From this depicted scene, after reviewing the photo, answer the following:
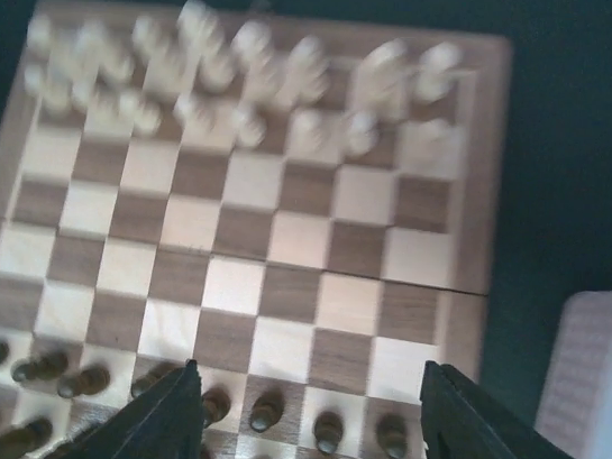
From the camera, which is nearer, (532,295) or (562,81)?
(532,295)

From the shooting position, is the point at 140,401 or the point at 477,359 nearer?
the point at 140,401

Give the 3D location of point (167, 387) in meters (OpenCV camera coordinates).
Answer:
(-0.025, 0.028, 0.078)

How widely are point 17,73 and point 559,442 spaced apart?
360 mm

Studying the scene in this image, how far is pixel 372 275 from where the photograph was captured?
0.227m

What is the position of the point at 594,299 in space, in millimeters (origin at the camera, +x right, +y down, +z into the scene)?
(145, 35, 220)

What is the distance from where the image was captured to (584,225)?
9.75 inches

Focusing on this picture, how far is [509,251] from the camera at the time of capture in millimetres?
248

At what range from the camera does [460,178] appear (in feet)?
0.763

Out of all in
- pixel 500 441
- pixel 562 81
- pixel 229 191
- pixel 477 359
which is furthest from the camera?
pixel 562 81

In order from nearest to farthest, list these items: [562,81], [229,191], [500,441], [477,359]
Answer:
1. [500,441]
2. [477,359]
3. [229,191]
4. [562,81]

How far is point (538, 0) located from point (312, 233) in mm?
206

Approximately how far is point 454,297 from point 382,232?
4.9 cm

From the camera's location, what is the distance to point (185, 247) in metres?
0.238

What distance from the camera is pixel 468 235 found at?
0.227 metres

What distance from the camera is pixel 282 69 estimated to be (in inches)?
9.92

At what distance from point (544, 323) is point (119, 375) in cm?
23.1

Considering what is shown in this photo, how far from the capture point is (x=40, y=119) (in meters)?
0.261

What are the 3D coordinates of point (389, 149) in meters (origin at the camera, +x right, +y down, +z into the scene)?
(0.045, -0.043, 0.239)

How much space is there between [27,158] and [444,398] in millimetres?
270

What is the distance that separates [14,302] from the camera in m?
0.241

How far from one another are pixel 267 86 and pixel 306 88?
0.022 meters

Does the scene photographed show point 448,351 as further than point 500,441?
Yes
